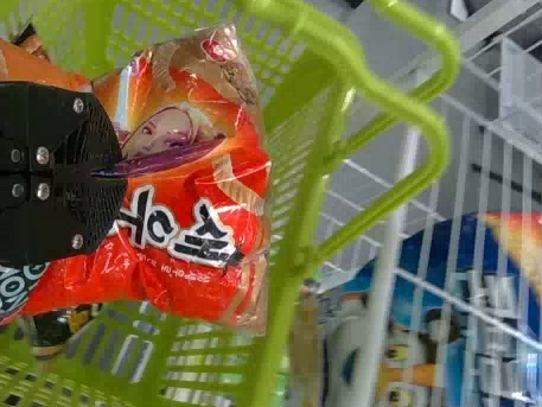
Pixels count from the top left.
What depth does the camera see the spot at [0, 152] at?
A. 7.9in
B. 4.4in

B

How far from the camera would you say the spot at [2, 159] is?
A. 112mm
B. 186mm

A

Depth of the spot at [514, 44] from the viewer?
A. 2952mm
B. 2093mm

B

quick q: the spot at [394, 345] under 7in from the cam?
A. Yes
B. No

B

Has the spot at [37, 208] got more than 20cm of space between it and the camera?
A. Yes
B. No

B

